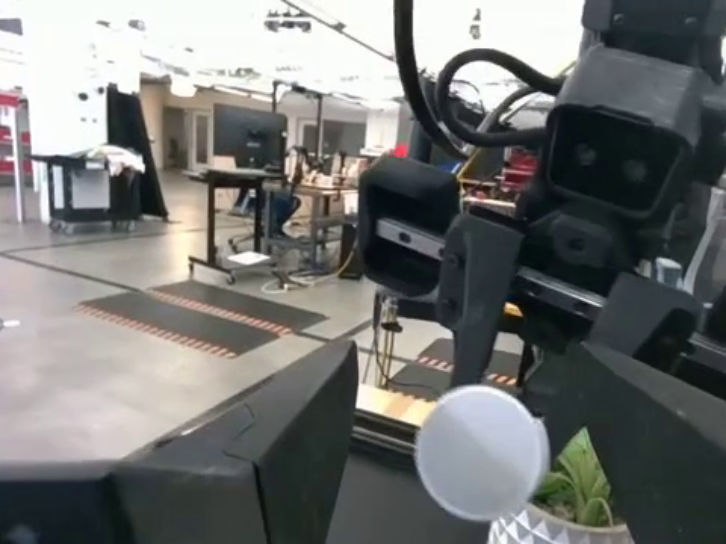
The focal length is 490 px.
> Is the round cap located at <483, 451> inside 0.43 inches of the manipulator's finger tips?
no
